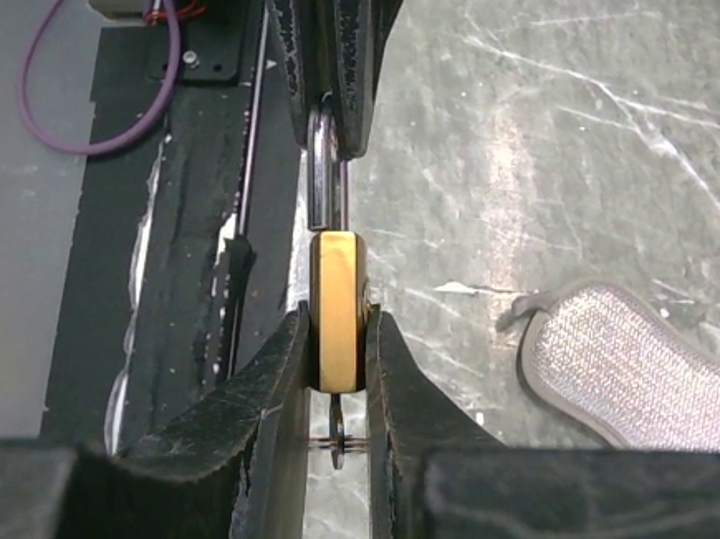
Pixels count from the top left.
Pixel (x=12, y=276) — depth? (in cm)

The depth is 46.2 cm.

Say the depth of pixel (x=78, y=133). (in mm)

Looks like 486 mm.

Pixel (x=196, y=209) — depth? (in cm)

It's roughly 46.8 cm from the lens.

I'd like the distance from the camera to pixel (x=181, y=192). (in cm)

47.1 cm or so.

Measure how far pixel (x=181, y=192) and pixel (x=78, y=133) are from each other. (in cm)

It's about 9.6 cm.

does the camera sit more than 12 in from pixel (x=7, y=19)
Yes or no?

Yes.

